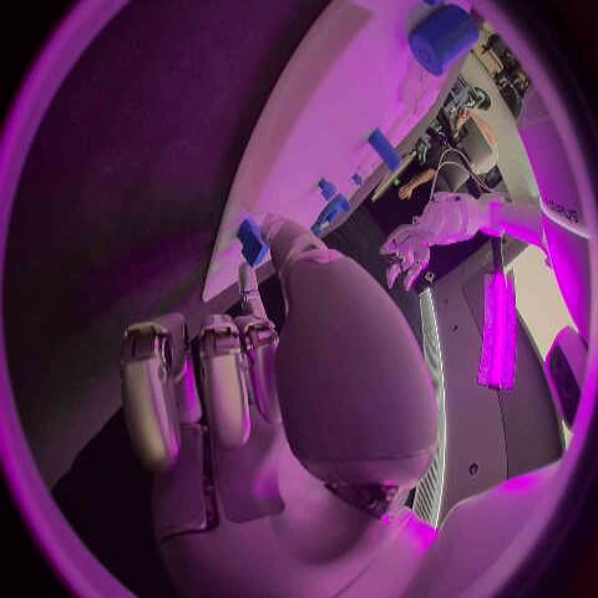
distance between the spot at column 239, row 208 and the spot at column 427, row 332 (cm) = 234
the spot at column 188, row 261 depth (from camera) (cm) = 11
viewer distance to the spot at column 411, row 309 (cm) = 180
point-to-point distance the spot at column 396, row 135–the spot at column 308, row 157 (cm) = 25
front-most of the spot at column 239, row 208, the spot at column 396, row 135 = spot at column 239, row 208
